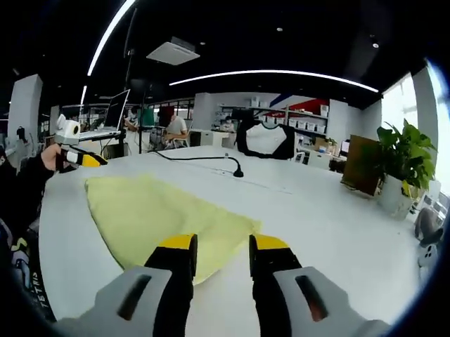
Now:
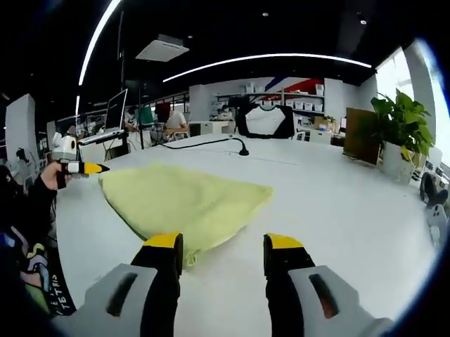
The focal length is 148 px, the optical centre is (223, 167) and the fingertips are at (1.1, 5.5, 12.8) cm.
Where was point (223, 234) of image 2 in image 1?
[202, 275]
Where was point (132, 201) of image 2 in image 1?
[114, 216]
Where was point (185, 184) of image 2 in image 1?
[172, 206]
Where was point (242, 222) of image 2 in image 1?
[222, 261]
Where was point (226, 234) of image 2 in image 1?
[202, 275]
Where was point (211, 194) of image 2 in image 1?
[197, 222]
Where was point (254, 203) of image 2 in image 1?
[239, 238]
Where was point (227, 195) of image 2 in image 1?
[213, 225]
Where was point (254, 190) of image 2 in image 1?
[241, 223]
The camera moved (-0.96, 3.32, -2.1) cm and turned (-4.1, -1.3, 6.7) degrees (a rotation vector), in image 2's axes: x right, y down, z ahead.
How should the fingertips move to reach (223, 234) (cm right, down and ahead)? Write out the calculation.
Match in image 1: (202, 275)
Lens distortion: too large to triangulate
Estimated depth ≈ 16.1 cm
Right of the camera ≈ -0.1 cm
Down from the camera ≈ 7.8 cm
From the fingertips = (right, down, depth) - fingertips = (-0.1, 7.8, 16.1) - (1.1, 5.5, 12.8) = (-1.2, 2.3, 3.3) cm
Would the fingertips close on that exact spot? no
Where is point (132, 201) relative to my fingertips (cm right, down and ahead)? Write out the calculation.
Match in image 1: (114, 216)
Lens distortion: too large to triangulate
Estimated depth ≈ 24.0 cm
Right of the camera ≈ -17.5 cm
Down from the camera ≈ 6.4 cm
From the fingertips = (right, down, depth) - fingertips = (-17.5, 6.4, 24.0) - (1.1, 5.5, 12.8) = (-18.6, 0.9, 11.2) cm
Would the fingertips close on that exact spot? no
